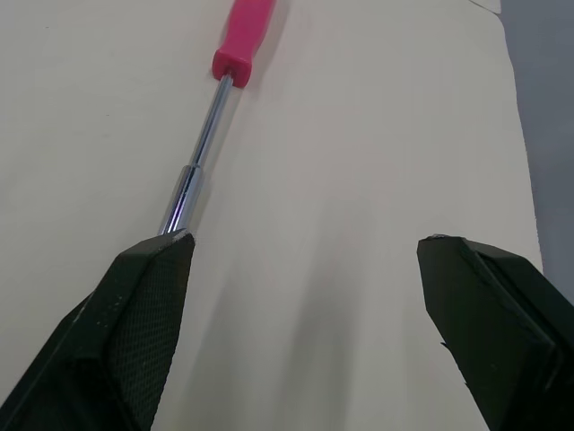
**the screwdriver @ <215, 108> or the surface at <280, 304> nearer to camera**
The nearer one is the surface at <280, 304>.

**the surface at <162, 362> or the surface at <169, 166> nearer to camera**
The nearer one is the surface at <162, 362>.

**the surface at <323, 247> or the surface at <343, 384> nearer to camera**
The nearer one is the surface at <343, 384>.

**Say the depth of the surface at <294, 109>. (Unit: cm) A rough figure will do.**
I'd estimate 17 cm.

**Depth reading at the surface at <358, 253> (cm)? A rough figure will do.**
Maybe 15 cm.

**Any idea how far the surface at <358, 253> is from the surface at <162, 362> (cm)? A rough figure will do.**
I get 9 cm.

